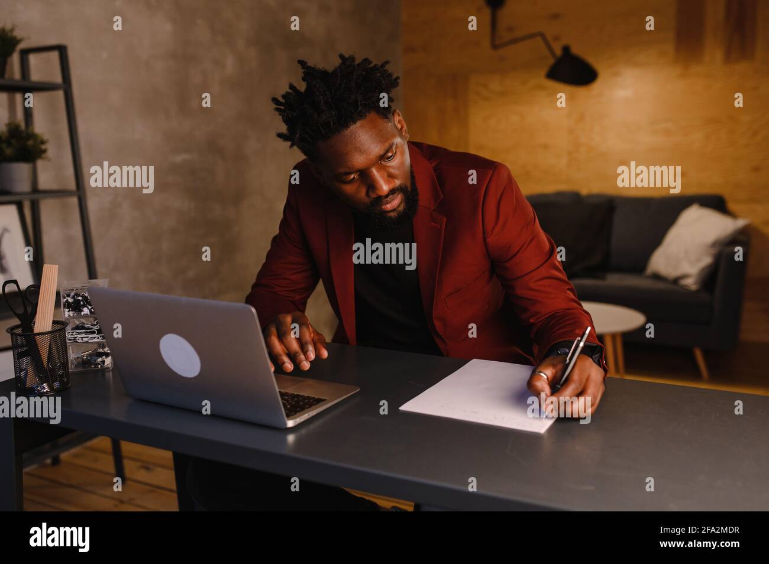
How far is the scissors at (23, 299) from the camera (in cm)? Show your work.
Edge pixels: (31, 284), (31, 332)
Physical span across the line of sight ~ 8.7 cm
Apparent span = 332 - 284 = 48 px
Focal length ~ 660 px
Depth = focal length * physical span / apparent span = 660 * 8.7 / 48 = 119.6 cm
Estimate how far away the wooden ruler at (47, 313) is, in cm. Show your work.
Edge pixels: (58, 265), (43, 361)
Physical span across the line of sight ~ 17.4 cm
Apparent span = sqrt((58 - 43)**2 + (361 - 265)**2) = 97 px
Depth = focal length * physical span / apparent span = 660 * 17.4 / 97 = 118.4 cm
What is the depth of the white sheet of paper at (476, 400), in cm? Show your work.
Edge pixels: (405, 402), (551, 426)
Physical span across the line of sight ~ 25.0 cm
Apparent span = sqrt((551 - 405)**2 + (426 - 402)**2) = 148 px
Depth = focal length * physical span / apparent span = 660 * 25.0 / 148 = 111.5 cm
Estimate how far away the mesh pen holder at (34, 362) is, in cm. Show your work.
Edge pixels: (55, 320), (55, 393)
Physical span across the line of sight ~ 13.2 cm
Apparent span = 393 - 320 = 73 px
Depth = focal length * physical span / apparent span = 660 * 13.2 / 73 = 119.3 cm
